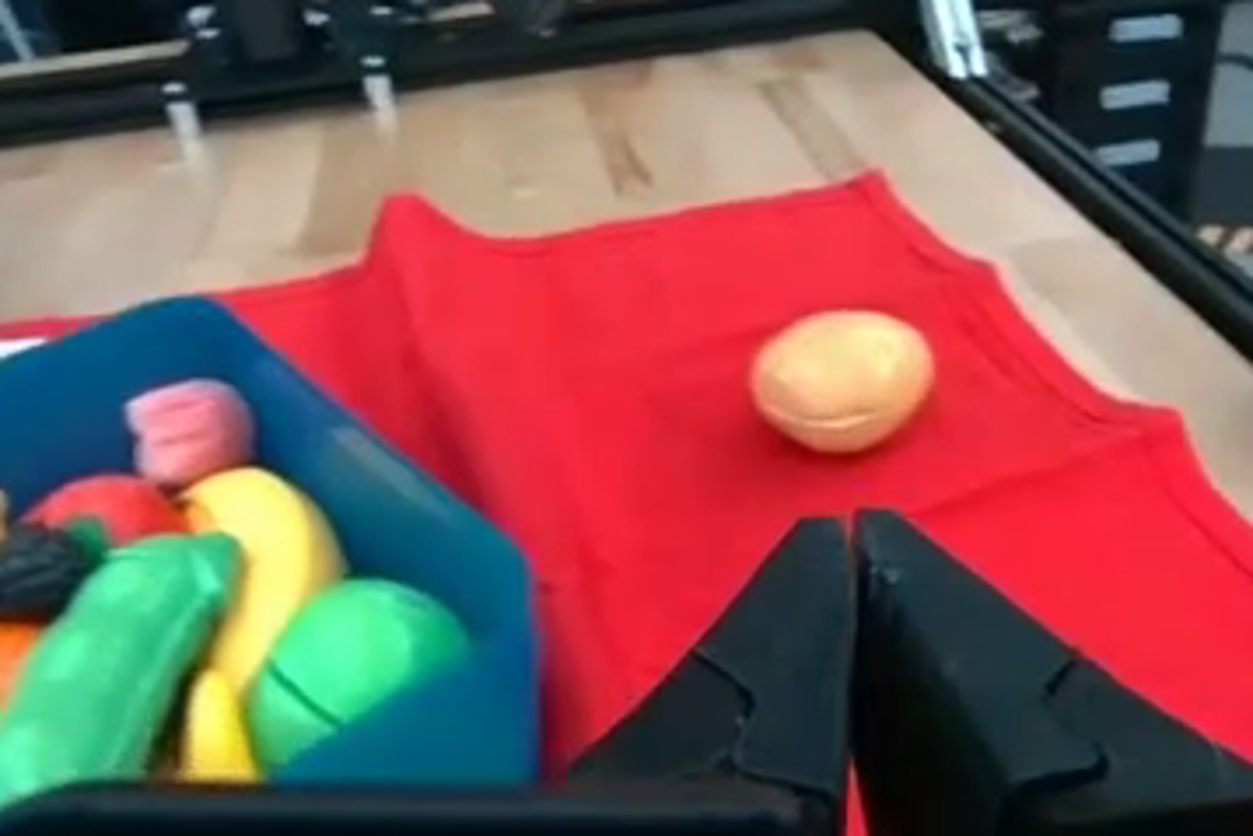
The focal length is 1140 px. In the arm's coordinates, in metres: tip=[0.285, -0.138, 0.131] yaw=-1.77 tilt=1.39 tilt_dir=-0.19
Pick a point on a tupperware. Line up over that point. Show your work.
Tupperware: at (110, 652)
Where the gripper would land: below the picture
Gap right in the picture ≈ -0.144 m
Gap up in the picture ≈ 0.083 m
Picture right, in the arm's axes = (cos(yaw), sin(yaw)) = (cos(-1.77), sin(-1.77)) = (-0.198, -0.980)
Picture up, in the arm's axes = (-sin(yaw), cos(yaw)) = (0.980, -0.198)
Move = gap right · picture right + gap up · picture up = -0.144 · (-0.198, -0.980) + 0.083 · (0.980, -0.198) = (0.110, 0.125) m
Target = tip + move = (0.285, -0.138) + (0.110, 0.125) = (0.395, -0.013) m
Length of the move = √(0.110² + 0.125²) = 0.167 m
Lined up before the move (within 0.02 m)? 0.167 ≥ 0.02, so no
